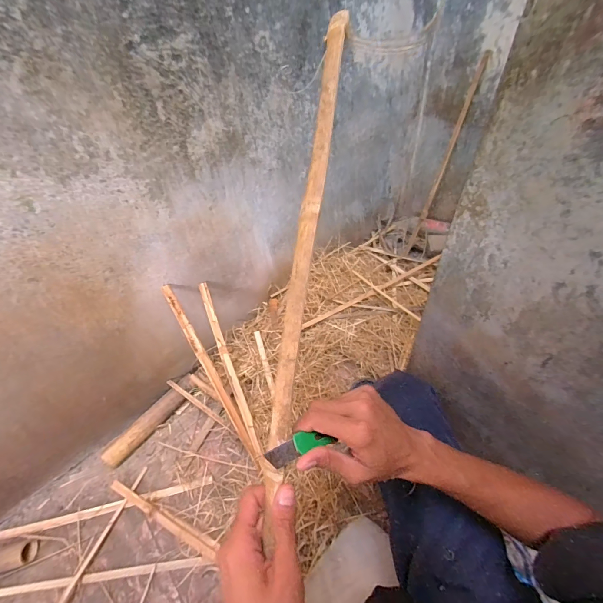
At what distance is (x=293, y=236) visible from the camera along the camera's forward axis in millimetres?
1129

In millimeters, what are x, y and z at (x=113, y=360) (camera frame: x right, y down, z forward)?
(-531, 164, 904)

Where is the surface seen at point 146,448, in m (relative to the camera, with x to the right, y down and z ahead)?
(-0.501, 0.474, 1.045)

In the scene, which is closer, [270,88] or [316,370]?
[270,88]

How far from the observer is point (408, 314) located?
1.15m

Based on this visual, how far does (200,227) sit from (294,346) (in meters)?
0.66

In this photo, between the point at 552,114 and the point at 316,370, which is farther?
the point at 316,370

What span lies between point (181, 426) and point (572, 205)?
1.14m

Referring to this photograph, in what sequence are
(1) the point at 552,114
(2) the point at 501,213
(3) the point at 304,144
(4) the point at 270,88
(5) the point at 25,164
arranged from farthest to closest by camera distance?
(3) the point at 304,144, (4) the point at 270,88, (5) the point at 25,164, (2) the point at 501,213, (1) the point at 552,114

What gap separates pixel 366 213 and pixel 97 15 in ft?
3.56

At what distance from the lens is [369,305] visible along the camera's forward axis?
1.21 meters

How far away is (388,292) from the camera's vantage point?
1.24 metres

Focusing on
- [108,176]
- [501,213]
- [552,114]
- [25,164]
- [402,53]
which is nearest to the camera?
[552,114]

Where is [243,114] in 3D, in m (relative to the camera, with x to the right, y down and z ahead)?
(-0.144, -0.471, 0.785)

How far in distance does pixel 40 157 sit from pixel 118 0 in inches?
11.94

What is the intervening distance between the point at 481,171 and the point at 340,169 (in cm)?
76.9

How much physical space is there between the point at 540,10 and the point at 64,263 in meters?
0.86

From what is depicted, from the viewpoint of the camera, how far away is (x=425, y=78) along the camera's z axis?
3.916 ft

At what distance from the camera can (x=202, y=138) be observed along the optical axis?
0.75 meters

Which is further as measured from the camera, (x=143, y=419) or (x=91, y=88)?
(x=143, y=419)

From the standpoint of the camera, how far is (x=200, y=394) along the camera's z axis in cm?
109.5

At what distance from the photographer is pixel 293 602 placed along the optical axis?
26.9 centimetres

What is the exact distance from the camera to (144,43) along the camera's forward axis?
58.1cm
